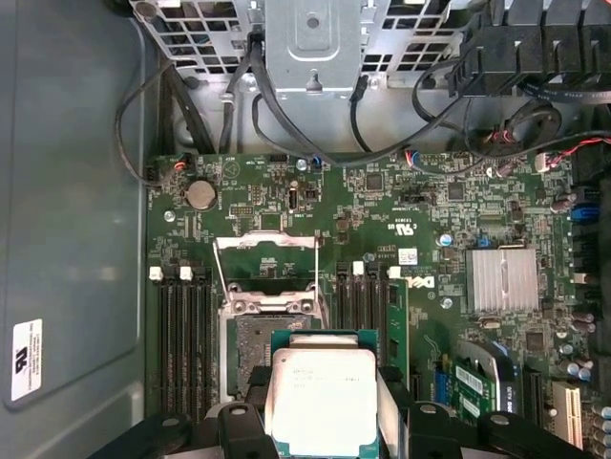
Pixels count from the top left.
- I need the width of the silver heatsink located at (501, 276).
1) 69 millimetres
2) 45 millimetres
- 2
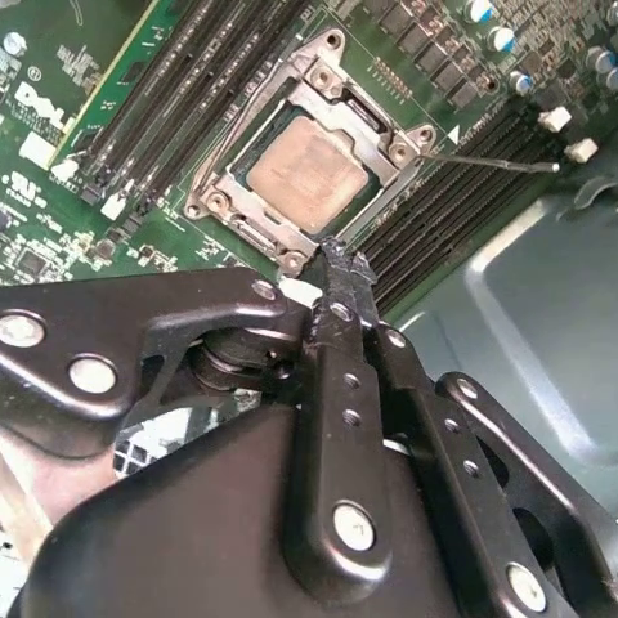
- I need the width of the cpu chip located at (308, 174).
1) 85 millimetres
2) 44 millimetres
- 2
